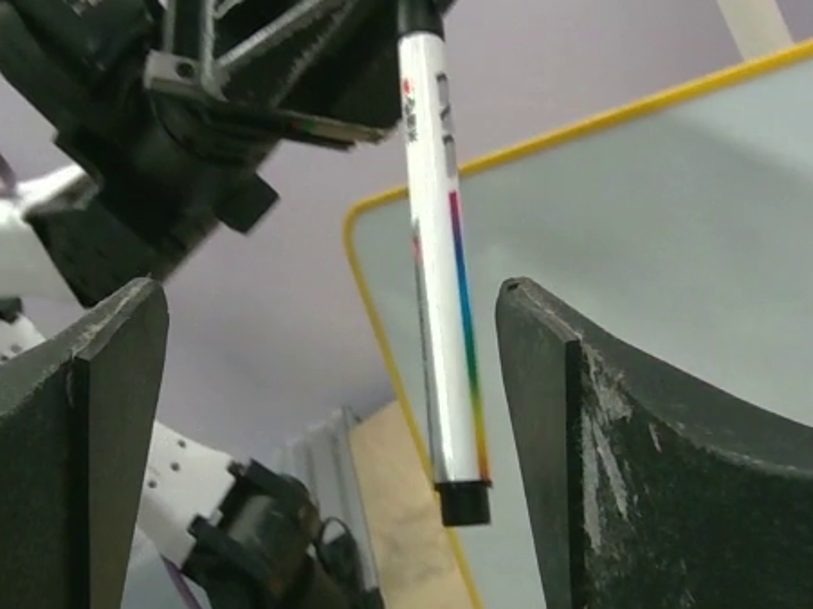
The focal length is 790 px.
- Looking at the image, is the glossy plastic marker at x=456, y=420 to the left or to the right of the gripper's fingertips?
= right
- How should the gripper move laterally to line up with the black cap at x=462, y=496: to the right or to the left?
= right
